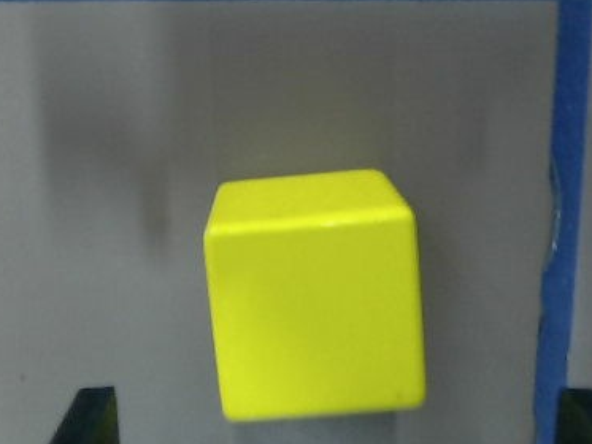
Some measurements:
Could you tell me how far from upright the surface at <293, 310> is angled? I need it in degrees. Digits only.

88

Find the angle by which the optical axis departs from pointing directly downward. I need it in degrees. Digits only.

17

